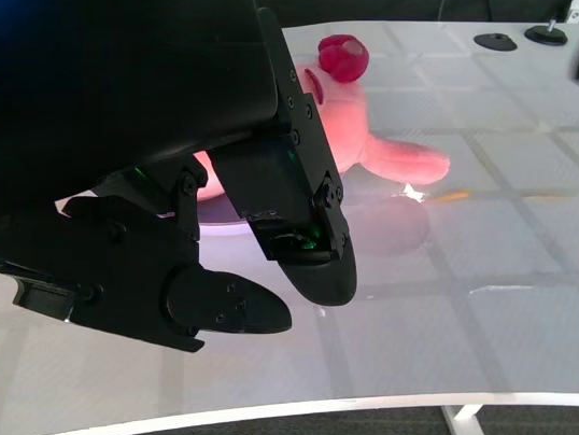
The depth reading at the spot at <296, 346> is twenty-four centimetres.
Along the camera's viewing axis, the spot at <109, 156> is seven centimetres out.
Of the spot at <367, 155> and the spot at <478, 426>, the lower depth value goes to the spot at <367, 155>.
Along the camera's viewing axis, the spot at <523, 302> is twenty-seven centimetres out.
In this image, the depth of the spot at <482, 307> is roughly twenty-seven centimetres.
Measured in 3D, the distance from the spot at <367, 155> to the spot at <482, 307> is twelve centimetres.
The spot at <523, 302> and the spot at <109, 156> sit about twenty-eight centimetres from each other.
